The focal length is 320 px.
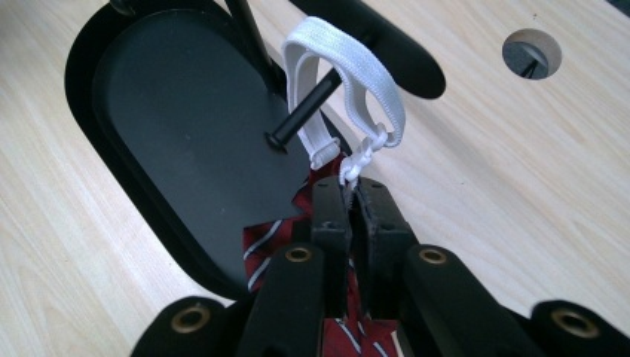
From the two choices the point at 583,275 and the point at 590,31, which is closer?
the point at 583,275

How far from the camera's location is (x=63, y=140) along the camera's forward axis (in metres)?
0.293

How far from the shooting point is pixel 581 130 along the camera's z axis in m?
0.263

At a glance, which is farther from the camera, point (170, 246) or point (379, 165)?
point (379, 165)

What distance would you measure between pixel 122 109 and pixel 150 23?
0.089 m

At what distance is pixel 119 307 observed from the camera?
0.848 ft

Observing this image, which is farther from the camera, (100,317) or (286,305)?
(100,317)

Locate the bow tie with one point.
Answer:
(274, 247)

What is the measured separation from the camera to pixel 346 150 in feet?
0.869

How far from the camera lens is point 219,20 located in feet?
0.980

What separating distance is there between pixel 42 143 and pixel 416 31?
1.170 feet

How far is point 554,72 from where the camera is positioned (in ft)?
0.908

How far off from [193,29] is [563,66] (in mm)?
332

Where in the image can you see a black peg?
(302,113)

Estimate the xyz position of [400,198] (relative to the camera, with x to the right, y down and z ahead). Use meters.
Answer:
(0.070, 0.016, 0.262)

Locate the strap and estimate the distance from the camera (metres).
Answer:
(349, 61), 0.074 metres

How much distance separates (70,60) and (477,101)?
1.150ft

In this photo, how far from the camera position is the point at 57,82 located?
306 millimetres

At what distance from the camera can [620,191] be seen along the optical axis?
251mm

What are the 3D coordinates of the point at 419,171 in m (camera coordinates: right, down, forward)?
(0.086, -0.005, 0.265)
